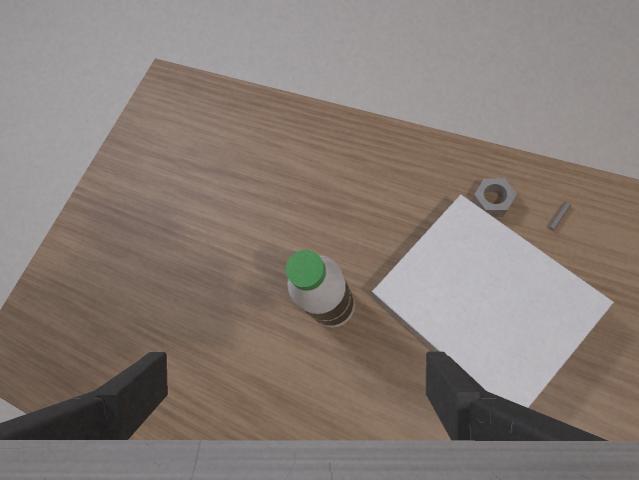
Euclidean distance the box at (491, 302) to the surface at (488, 78) - 50 in
range to the nut at (500, 190) - 18 in
front-most of the bottle at (319, 288), the surface at (177, 313) - the bottle at (319, 288)
far object the surface at (497, 90) vs the box at (491, 302) - the surface at (497, 90)
farther item, the surface at (483, 160) vs the surface at (67, 213) - the surface at (67, 213)
the nut at (500, 190) distance from the bottle at (319, 288) - 10 in
measured depth of the surface at (488, 78) - 56 in
distance camera to the surface at (167, 207) - 22 in
